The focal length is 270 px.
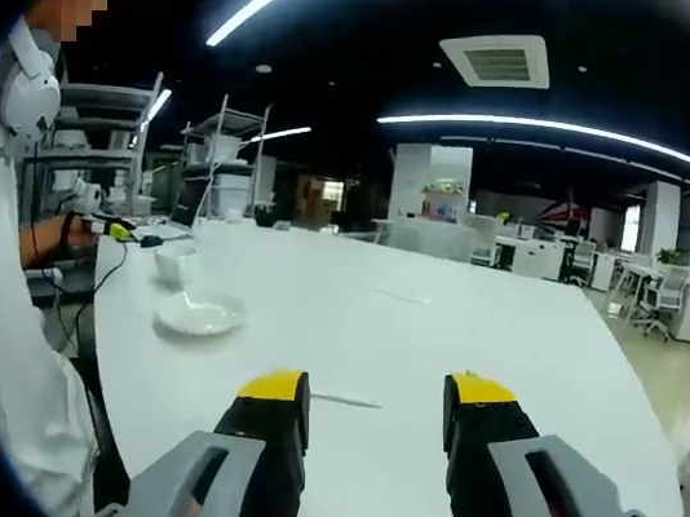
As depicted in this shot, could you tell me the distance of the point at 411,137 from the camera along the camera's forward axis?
492.9cm

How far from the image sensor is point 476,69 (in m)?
2.04

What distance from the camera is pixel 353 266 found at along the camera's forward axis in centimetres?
85.3

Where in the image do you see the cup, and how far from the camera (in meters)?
(175, 263), 0.474 meters

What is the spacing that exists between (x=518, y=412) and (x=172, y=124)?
21.774ft

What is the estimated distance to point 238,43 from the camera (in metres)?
2.26

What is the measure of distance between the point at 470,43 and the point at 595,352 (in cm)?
249.9

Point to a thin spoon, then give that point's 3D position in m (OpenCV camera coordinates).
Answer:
(344, 398), at (-0.004, 0.149, 0.263)

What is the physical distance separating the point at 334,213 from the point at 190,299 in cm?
493.3

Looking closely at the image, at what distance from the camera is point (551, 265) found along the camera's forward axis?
2733 mm

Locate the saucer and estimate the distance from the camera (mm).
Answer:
[199,314], 384 mm

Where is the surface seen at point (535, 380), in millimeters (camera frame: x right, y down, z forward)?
(253, 172, 278)

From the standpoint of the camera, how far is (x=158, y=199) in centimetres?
501.5

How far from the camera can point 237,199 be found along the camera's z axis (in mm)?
2874

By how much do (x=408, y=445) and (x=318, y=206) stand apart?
527.2 cm

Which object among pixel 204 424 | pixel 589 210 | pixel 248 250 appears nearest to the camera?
pixel 204 424

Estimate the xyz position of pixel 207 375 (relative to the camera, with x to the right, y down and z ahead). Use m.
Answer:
(-0.160, 0.133, 0.264)

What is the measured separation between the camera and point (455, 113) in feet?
11.66

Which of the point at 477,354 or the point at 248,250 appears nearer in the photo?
the point at 477,354
